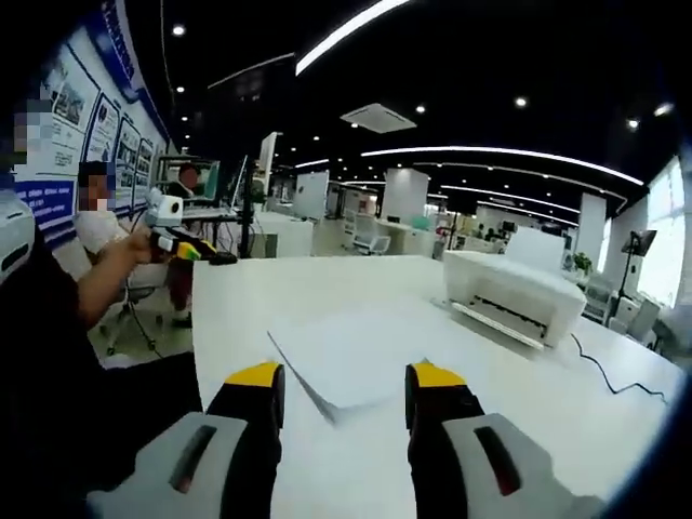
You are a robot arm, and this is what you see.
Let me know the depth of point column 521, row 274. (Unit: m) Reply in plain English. The camera is separated from point column 521, row 274 by 0.410m.
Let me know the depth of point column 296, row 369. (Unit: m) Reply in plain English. The camera is separated from point column 296, row 369 by 0.283m.
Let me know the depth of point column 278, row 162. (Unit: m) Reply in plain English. The camera is separated from point column 278, row 162 by 5.255m.
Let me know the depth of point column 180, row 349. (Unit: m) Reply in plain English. The camera is separated from point column 180, row 349 by 1.143m.
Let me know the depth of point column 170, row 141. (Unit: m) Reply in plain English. The camera is separated from point column 170, row 141 by 3.759m.
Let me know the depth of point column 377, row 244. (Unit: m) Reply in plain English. The camera is separated from point column 377, row 244 by 3.564m.
